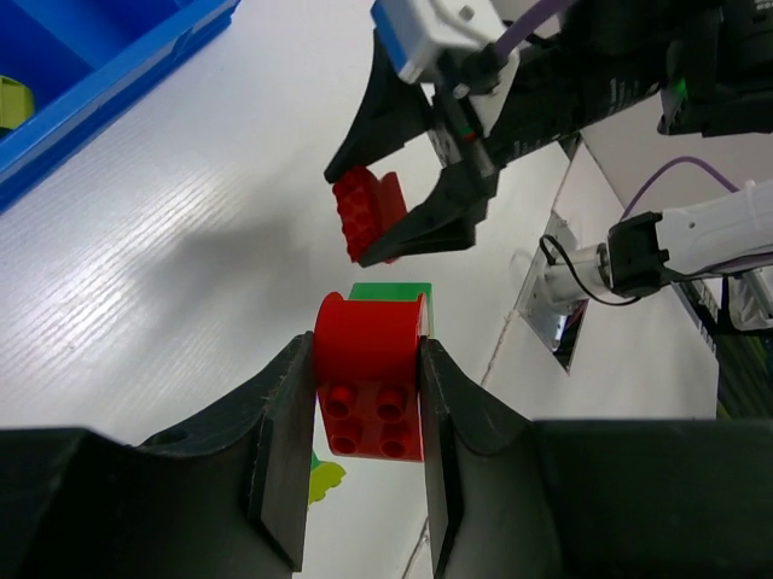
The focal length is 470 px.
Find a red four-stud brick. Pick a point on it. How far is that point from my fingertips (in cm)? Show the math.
Where the fingertips would meet: pixel (369, 349), depth ≈ 14.9 cm
Red four-stud brick: pixel (368, 386), depth ≈ 14.3 cm
Forward = object depth − fingertip depth = 14.3 − 14.9 = -0.6 cm
Right of the fingertips ≈ 0.0 cm
Down from the fingertips ≈ 1.1 cm
Distance = √(forward² + right² + down²) = √((-0.6)² + 0.0² + 1.1²) = 1.3 cm
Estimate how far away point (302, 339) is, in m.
0.14
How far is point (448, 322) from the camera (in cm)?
50.5
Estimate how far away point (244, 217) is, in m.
0.38
